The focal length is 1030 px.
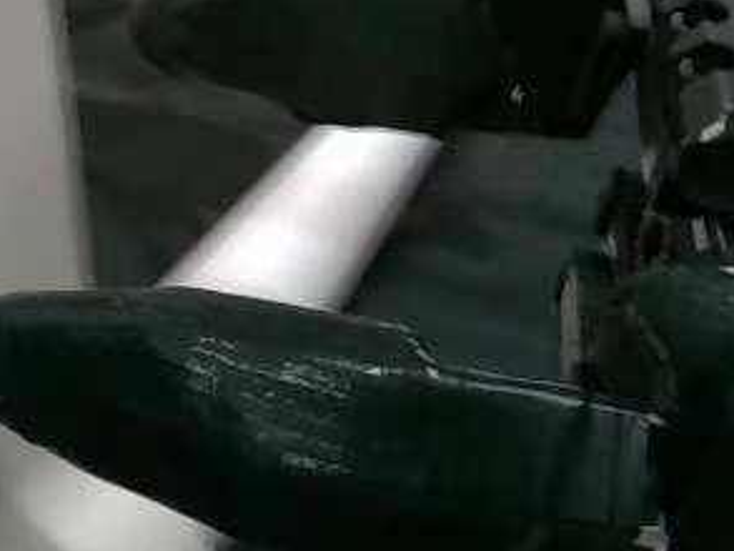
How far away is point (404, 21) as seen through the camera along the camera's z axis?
14.8 centimetres

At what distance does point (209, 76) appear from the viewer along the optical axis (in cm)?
14.9

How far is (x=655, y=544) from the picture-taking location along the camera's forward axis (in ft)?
0.289

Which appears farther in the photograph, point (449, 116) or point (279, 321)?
point (449, 116)

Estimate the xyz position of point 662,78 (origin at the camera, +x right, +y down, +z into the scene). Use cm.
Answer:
(3.8, -2.6, 13.9)

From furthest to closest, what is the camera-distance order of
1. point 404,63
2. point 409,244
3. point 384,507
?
1. point 409,244
2. point 404,63
3. point 384,507

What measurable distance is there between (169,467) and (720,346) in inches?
1.86

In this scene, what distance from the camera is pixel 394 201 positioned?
0.281m

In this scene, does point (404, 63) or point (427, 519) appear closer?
point (427, 519)

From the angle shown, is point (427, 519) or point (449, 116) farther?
point (449, 116)

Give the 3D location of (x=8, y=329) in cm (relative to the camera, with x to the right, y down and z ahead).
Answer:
(-3.5, 0.5, 9.5)

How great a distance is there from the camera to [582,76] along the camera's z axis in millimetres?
154

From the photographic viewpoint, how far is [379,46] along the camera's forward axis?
0.150 metres

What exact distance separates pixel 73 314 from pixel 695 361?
0.178ft

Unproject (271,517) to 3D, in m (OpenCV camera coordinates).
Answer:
(-0.008, 0.021, 0.090)

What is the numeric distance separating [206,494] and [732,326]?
0.150ft

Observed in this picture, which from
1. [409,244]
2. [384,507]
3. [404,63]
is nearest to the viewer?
[384,507]

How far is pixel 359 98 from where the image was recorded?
15.5cm

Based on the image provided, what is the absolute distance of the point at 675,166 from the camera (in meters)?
0.123

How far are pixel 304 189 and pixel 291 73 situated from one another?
0.374 ft

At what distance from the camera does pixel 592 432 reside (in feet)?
0.293

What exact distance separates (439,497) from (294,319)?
2.0 cm

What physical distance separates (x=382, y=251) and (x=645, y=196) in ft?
0.440
